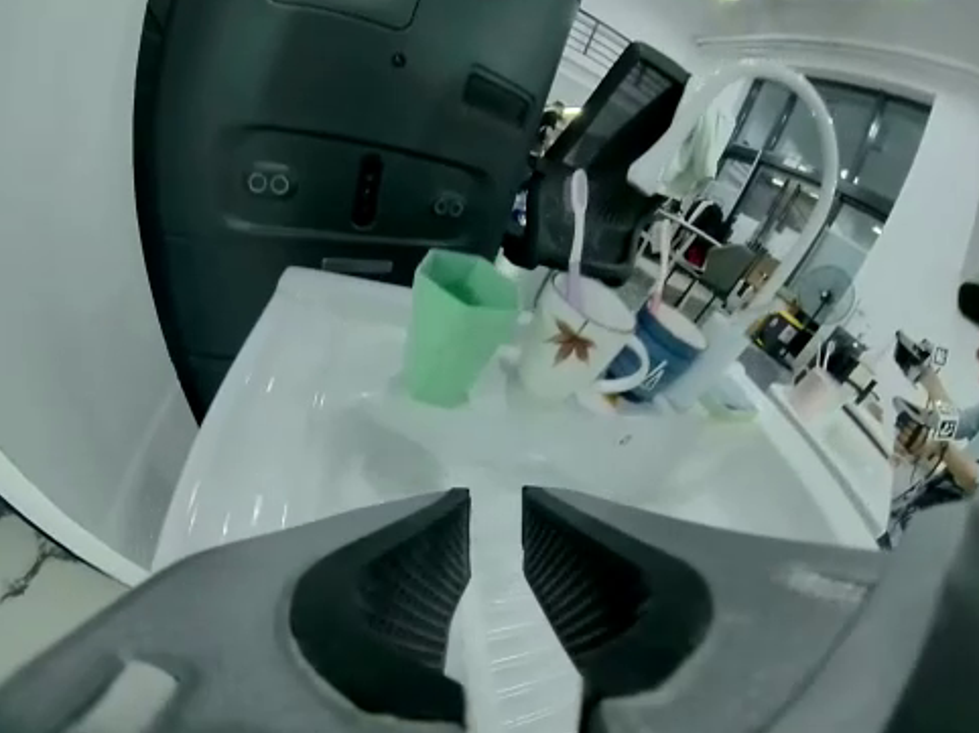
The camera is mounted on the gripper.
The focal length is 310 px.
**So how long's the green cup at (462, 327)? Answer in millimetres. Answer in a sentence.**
The longest side of the green cup at (462, 327) is approximately 106 millimetres.

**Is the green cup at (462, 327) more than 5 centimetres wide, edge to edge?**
Yes.

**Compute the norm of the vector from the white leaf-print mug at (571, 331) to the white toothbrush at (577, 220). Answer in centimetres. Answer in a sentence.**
Going straight from the white leaf-print mug at (571, 331) to the white toothbrush at (577, 220) covers 9.8 centimetres.

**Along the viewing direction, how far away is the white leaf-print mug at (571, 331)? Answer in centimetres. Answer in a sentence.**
In this image, the depth of the white leaf-print mug at (571, 331) is roughly 21.3 centimetres.

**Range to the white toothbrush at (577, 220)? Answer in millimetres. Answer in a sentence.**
The distance from the camera to the white toothbrush at (577, 220) is 241 millimetres.

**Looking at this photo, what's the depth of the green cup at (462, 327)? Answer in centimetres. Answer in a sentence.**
The green cup at (462, 327) lies at roughly 16.7 centimetres from the camera.

